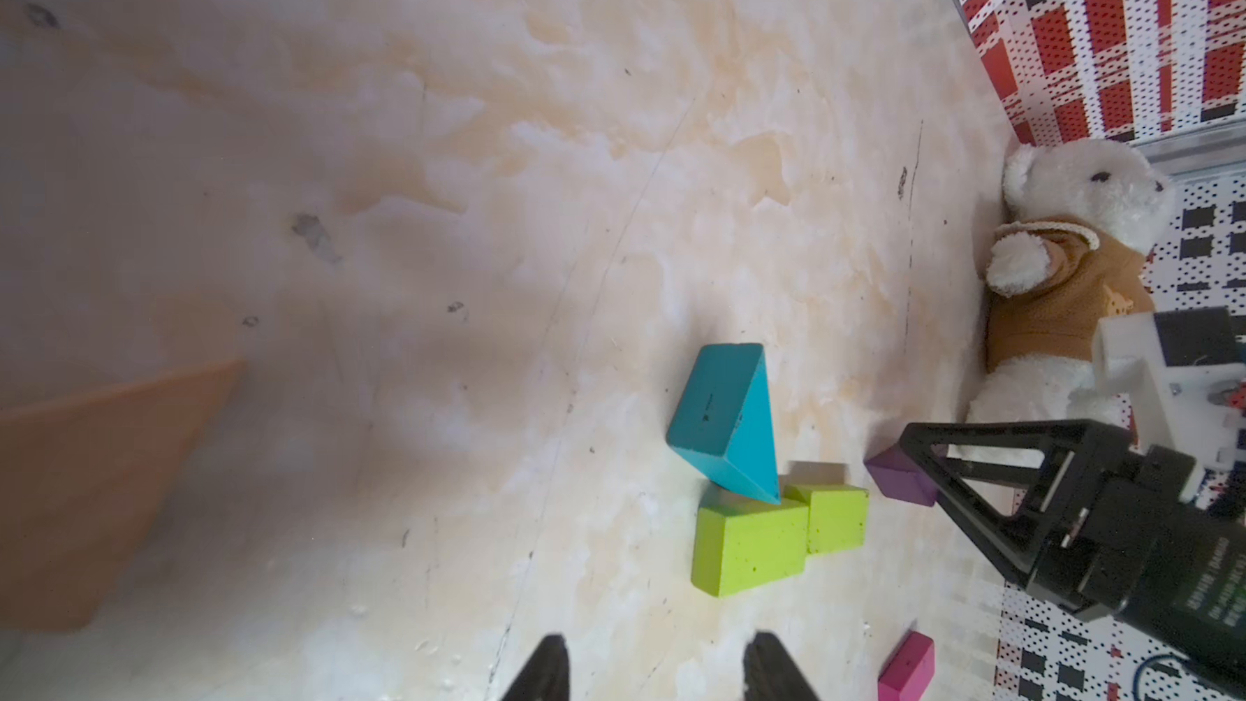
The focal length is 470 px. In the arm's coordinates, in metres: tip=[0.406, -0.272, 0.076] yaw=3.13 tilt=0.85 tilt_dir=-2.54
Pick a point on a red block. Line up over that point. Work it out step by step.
Red block: pixel (906, 676)
Where the gripper would land: (516, 575)
Gap right in the picture ≈ 0.273 m
Gap up in the picture ≈ -0.134 m
Picture right, in the arm's axes = (cos(yaw), sin(yaw)) = (cos(3.13), sin(3.13)) = (-1.000, 0.012)
Picture up, in the arm's axes = (-sin(yaw), cos(yaw)) = (-0.012, -1.000)
Move = gap right * picture right + gap up * picture up = 0.273 * (-1.000, 0.012) + (-0.134) * (-0.012, -1.000) = (-0.271, 0.137) m
Goal = tip + move = (0.406, -0.272) + (-0.271, 0.137) = (0.135, -0.135) m
Distance to move = sqrt((-0.271)^2 + 0.137^2) = 0.304 m
Lined up before moving (within 0.02 m)? 0.304 >= 0.02, so no
